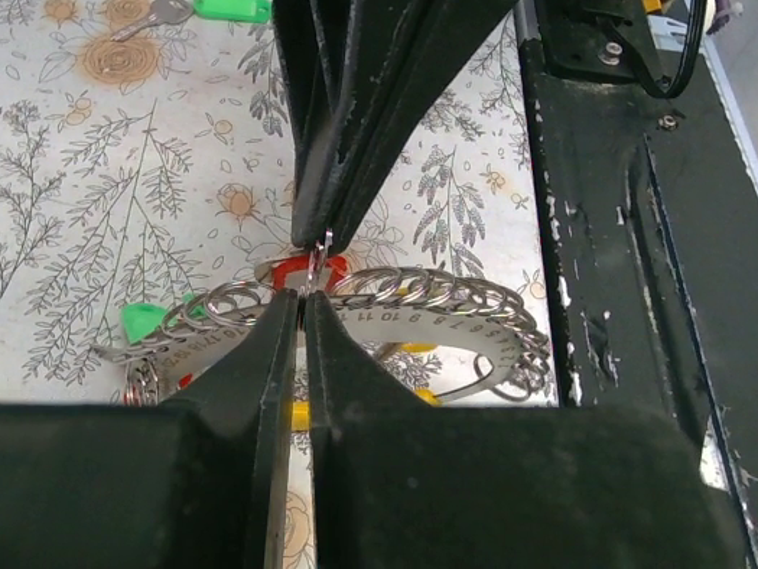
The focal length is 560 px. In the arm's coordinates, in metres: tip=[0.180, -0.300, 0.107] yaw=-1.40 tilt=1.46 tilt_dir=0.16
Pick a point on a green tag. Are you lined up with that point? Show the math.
Green tag: pixel (214, 5)
Spot straight below the gripper: (283, 402)
Gap right in the image ≈ -0.048 m
Gap up in the image ≈ 0.233 m
Image right, in the arm's axes = (cos(yaw), sin(yaw)) = (cos(-1.40), sin(-1.40)) = (0.170, -0.985)
Image up, in the arm's axes = (-sin(yaw), cos(yaw)) = (0.985, 0.170)
Move = gap right × image right + gap up × image up = -0.048 × (0.170, -0.985) + 0.233 × (0.985, 0.170) = (0.221, 0.087) m
Target = tip + move = (0.180, -0.300) + (0.221, 0.087) = (0.401, -0.213) m
Length of the move = √(0.221² + 0.087²) = 0.238 m
Lined up (within 0.02 m)? 0.238 ≥ 0.02, so no
